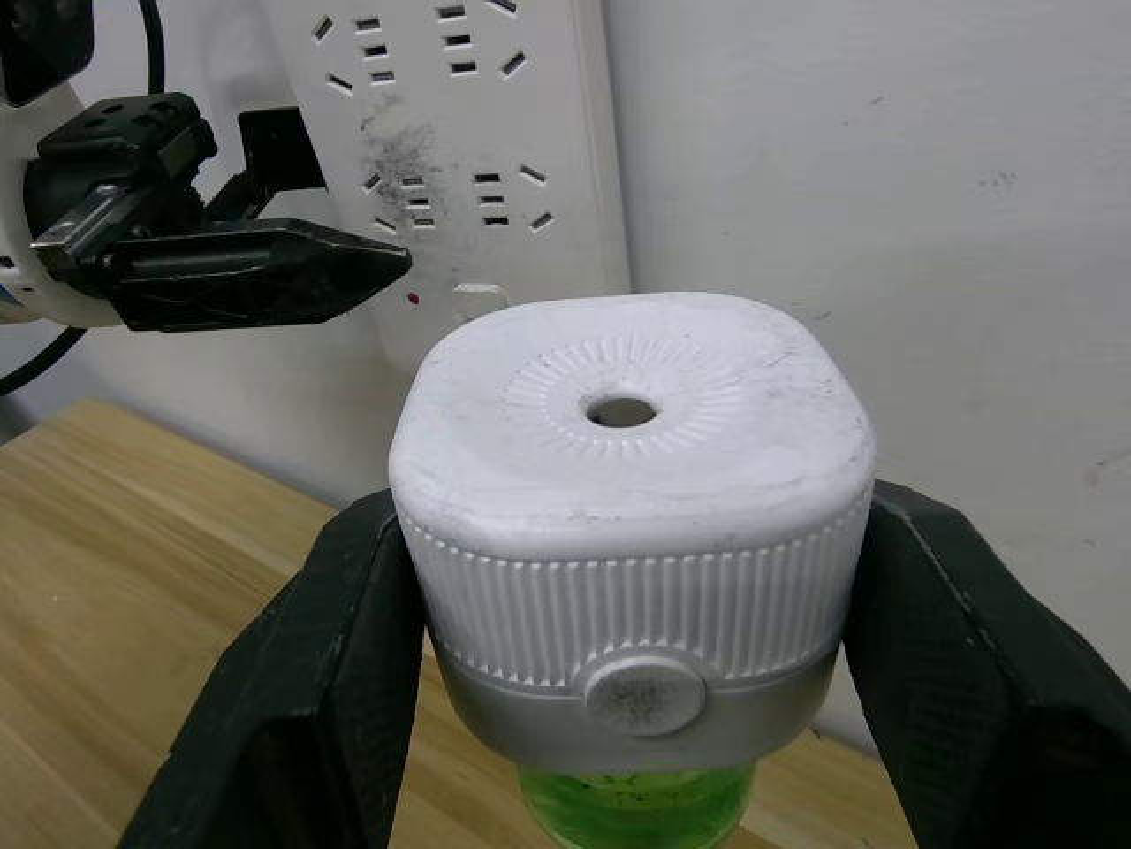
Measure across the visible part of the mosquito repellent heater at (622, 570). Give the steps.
Real span: about 4.9 cm
Opposite edges: (416, 570), (856, 570)
Apparent span = 856 - 416 = 440 px
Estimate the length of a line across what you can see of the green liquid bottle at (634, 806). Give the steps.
Real span: about 3.3 cm
Opposite edges: (529, 808), (747, 805)
Apparent span = sqrt((747 - 529)^2 + (808 - 805)^2) = 218 px
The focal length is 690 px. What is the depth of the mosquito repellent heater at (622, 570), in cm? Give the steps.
Depth = focal length * real span / apparent span = 690 * 4.9 / 440 = 7.7 cm
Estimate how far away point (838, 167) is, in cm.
17.1
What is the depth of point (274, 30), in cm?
18.9
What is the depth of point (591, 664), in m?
0.071
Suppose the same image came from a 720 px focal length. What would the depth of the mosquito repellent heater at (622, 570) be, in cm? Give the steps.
Depth = focal length * real span / apparent span = 720 * 4.9 / 440 = 8.0 cm
